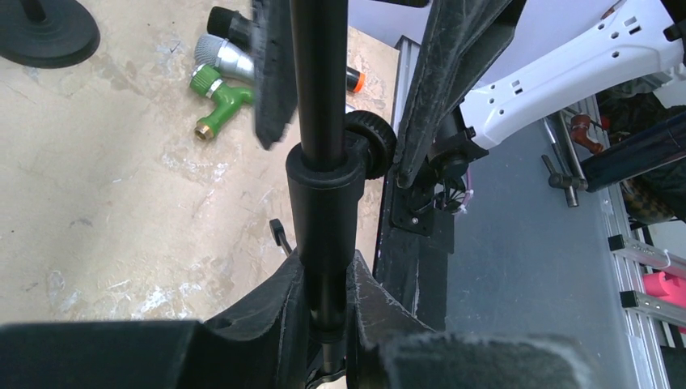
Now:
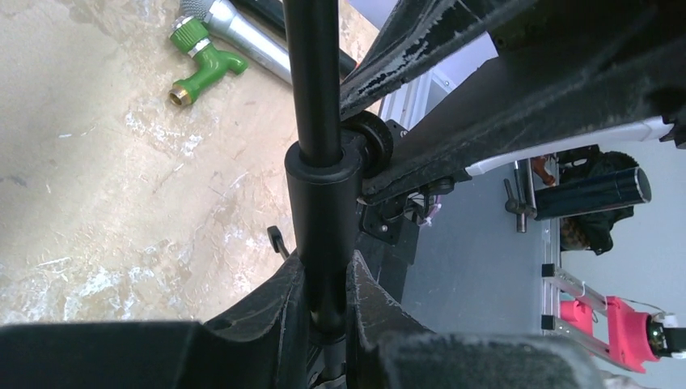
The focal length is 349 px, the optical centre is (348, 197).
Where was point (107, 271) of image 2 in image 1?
[162, 289]
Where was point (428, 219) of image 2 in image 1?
[462, 206]
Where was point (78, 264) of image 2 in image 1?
[137, 285]
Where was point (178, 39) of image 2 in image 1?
[196, 85]
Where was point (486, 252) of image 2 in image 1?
[536, 232]
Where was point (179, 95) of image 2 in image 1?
[202, 130]
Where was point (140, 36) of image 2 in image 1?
[166, 91]
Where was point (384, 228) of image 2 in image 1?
[415, 220]
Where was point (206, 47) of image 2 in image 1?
[220, 86]
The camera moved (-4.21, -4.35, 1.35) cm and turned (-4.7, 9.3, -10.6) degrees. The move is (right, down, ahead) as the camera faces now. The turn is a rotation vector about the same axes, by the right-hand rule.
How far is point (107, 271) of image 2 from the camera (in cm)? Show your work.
Same point in image 1: (162, 289)
Lens distortion: small
With the camera's turn undone = (162, 289) rotated by (4.7, -9.3, 10.6) degrees = (72, 223)
Disparity in y = 223 − 271 = -48 px
Pixels from centre = 223 − 197 = 26 px
Depth = (focal length × move down − pixels from centre × move ahead) ÷ disparity = (349 × (-4.35) − 26 × 1.35) ÷ (-48) = (-1518.15 − 35.1) ÷ (-48) = -1553.25 ÷ (-48) = 32.4 cm
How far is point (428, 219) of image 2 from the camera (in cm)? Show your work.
Same point in image 1: (462, 206)
Lens distortion: small
With the camera's turn undone = (462, 206) rotated by (4.7, -9.3, 10.6) degrees = (401, 193)
Disparity in x = 401 − 428 = -27 px
Pixels from centre = 401 − 348 = 53 px
Depth = (focal length × move right − pixels from centre × move ahead) ÷ disparity = (349 × (-4.21) − 53 × 1.35) ÷ (-27) = (-1469.29 − 71.55) ÷ (-27) = -1540.84 ÷ (-27) = 57.1 cm
